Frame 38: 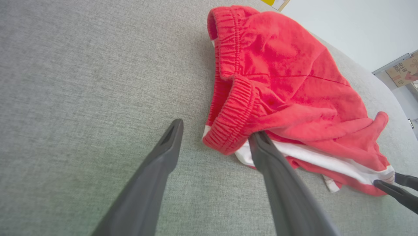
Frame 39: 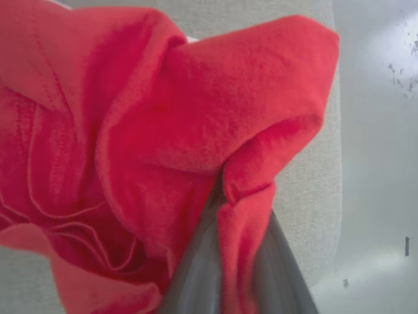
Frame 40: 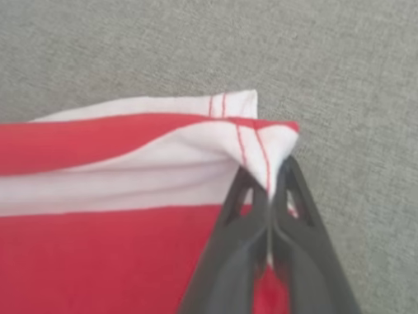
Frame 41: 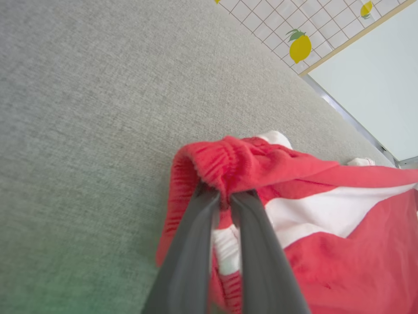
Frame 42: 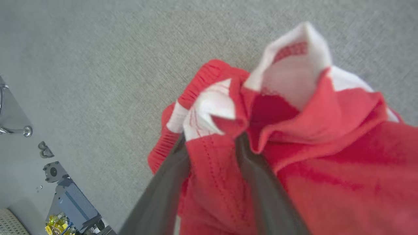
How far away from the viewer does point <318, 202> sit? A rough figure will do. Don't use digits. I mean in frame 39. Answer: twenty centimetres
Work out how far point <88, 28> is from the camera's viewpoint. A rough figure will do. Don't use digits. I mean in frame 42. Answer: fourteen centimetres
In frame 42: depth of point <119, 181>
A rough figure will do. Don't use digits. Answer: fifteen centimetres
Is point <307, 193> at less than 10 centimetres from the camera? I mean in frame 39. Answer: no
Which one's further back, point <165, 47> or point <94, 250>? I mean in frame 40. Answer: point <165, 47>
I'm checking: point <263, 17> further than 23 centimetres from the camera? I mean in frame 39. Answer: no
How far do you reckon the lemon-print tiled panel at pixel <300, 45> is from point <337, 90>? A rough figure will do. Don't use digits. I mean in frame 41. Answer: forty-six centimetres
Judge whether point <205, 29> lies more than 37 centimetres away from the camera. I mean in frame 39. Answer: no
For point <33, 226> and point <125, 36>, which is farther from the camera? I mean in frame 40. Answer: point <125, 36>
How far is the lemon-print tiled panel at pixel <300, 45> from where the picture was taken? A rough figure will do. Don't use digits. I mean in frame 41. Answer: seventy centimetres
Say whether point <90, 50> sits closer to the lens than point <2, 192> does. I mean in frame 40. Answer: no
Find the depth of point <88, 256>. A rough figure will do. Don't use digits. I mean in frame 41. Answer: nine centimetres
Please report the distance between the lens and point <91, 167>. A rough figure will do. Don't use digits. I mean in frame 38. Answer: ten centimetres
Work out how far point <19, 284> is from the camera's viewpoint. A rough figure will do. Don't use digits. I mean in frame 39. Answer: twelve centimetres
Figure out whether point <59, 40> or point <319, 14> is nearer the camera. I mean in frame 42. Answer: point <319, 14>
